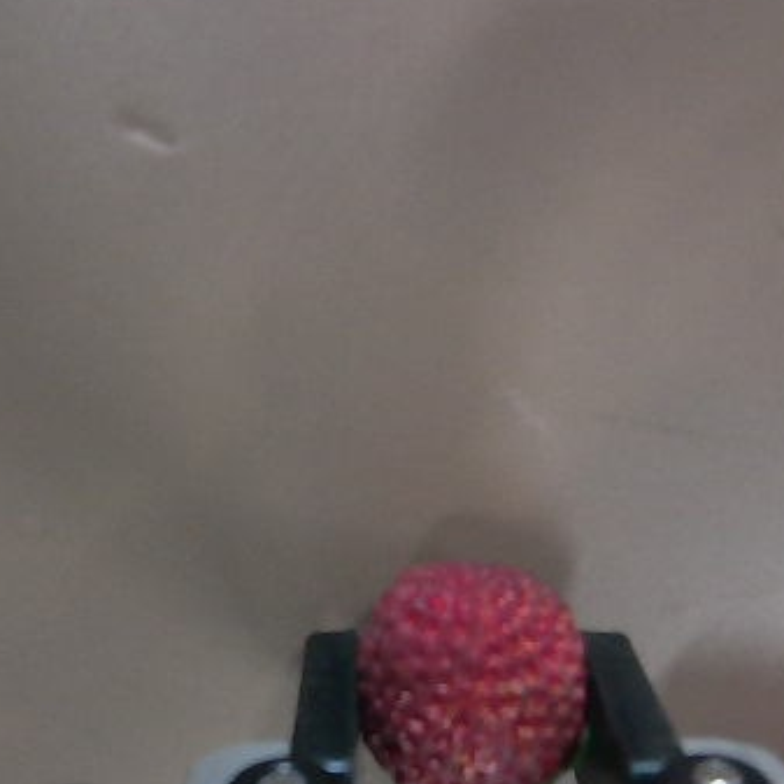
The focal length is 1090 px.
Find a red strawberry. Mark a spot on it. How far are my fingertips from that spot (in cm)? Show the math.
Where the fingertips would meet: pixel (469, 709), depth ≈ 15.9 cm
Red strawberry: pixel (468, 647), depth ≈ 13.3 cm
Forward = object depth - fingertip depth = 13.3 - 15.9 = -2.6 cm
Right of the fingertips ≈ -0.2 cm
Down from the fingertips ≈ -1.4 cm
Total distance = √(forward² + right² + down²) = √((-2.6)² + (-0.2)² + (-1.4)²) = 3.0 cm
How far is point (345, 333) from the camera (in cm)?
13.9
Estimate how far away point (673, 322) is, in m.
0.140
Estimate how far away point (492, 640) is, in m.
0.135
